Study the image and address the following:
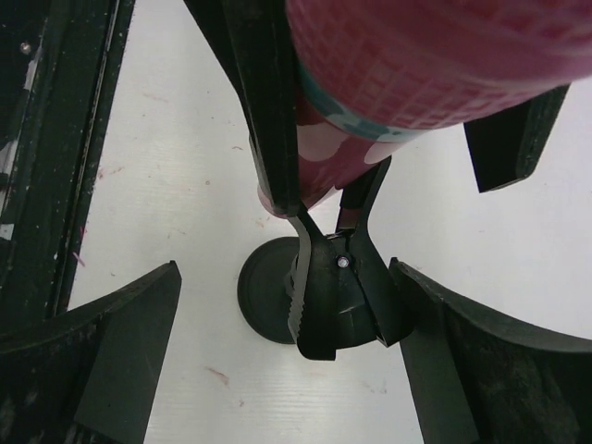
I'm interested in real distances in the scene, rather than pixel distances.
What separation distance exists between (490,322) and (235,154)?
1.166 ft

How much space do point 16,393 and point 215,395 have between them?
32.6 centimetres

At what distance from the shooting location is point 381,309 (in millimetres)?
116

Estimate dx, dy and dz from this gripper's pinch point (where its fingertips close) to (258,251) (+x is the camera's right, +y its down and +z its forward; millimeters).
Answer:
(-36, 9, 232)

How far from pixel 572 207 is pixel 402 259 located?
229mm

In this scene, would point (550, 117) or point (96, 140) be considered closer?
point (550, 117)

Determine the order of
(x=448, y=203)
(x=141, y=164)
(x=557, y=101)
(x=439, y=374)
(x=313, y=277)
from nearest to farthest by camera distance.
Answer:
(x=557, y=101) → (x=439, y=374) → (x=313, y=277) → (x=141, y=164) → (x=448, y=203)

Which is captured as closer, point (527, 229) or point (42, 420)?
point (42, 420)

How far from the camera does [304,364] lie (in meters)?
0.370

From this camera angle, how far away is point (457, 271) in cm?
40.7

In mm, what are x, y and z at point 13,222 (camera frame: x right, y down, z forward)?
(-291, -2, 367)

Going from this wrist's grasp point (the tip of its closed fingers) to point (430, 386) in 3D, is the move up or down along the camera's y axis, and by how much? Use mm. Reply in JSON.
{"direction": "down", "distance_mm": 28}

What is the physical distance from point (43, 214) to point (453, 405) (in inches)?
16.45

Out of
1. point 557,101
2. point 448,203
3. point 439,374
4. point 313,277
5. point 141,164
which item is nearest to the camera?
point 557,101

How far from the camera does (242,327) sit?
371mm

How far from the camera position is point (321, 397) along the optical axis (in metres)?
0.366

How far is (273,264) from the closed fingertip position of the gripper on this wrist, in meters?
0.226

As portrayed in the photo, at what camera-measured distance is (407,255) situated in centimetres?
40.4

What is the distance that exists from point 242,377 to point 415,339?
0.939ft

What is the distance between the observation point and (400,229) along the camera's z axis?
40.9 centimetres

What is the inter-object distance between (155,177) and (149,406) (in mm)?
312

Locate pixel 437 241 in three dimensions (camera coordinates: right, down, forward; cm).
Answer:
(15.7, 2.0, 41.1)

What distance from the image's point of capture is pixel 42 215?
0.372 metres

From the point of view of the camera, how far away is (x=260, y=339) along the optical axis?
0.370 metres

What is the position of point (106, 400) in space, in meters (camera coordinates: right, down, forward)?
(-0.049, 0.045, 0.092)

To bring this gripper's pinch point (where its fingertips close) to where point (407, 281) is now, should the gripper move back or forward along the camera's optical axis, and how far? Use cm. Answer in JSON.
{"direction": "back", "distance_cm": 2.4}

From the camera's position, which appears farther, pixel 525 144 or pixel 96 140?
pixel 96 140
